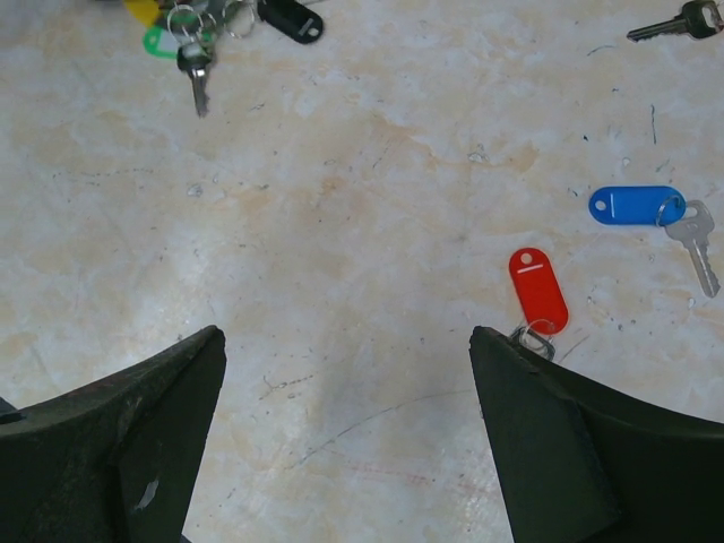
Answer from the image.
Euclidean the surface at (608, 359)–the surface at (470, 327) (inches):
3
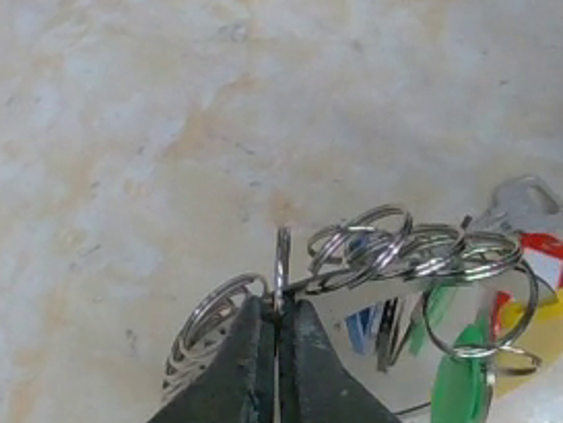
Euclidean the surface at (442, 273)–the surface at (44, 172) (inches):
8
